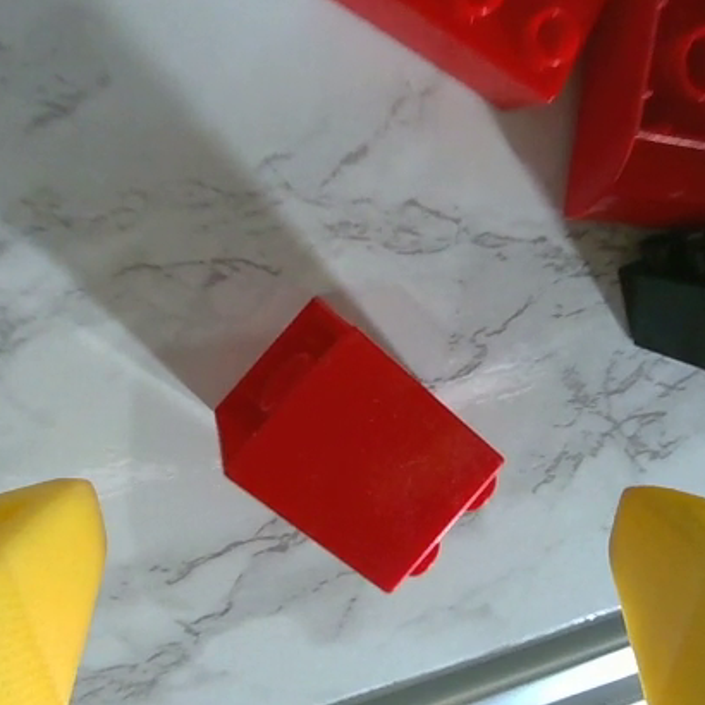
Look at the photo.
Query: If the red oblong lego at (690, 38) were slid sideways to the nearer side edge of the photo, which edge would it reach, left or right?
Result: right
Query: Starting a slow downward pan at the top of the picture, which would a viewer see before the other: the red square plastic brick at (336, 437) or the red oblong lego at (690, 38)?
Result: the red oblong lego
